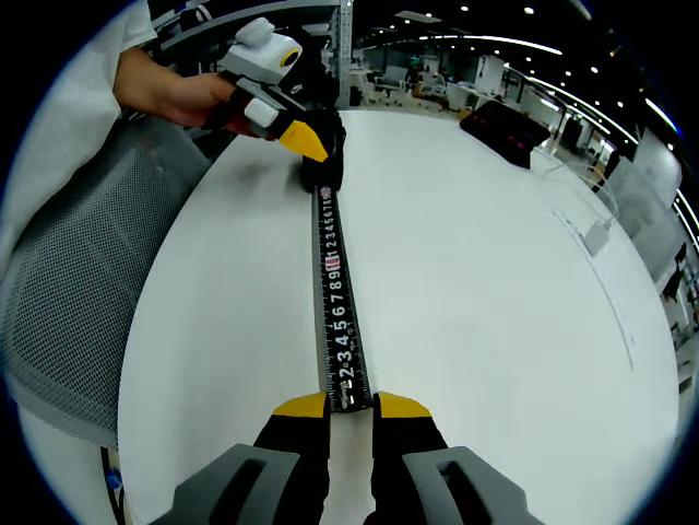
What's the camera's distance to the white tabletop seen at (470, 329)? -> 15.2 cm or so.
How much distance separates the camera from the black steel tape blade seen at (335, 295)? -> The camera is 15.6 cm from the black steel tape blade seen at (335, 295).
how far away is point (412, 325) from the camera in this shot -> Looks like 15.4 cm.
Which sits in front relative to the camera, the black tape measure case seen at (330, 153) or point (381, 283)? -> Point (381, 283) is the nearer one.
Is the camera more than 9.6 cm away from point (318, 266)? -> Yes.
